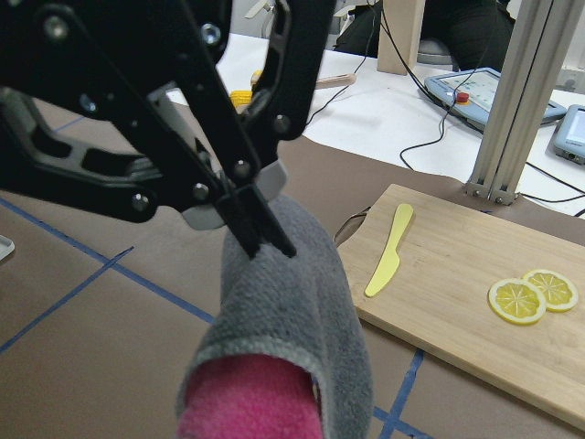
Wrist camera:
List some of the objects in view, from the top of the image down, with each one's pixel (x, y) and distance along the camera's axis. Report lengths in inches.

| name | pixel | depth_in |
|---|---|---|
| wooden handle | [345, 80] | 43.1 |
| white plastic object | [6, 245] | 23.7 |
| wooden cutting board | [451, 254] | 21.0 |
| yellow plastic knife | [388, 263] | 20.6 |
| lemon slice | [559, 293] | 18.8 |
| lemon slice | [516, 301] | 18.5 |

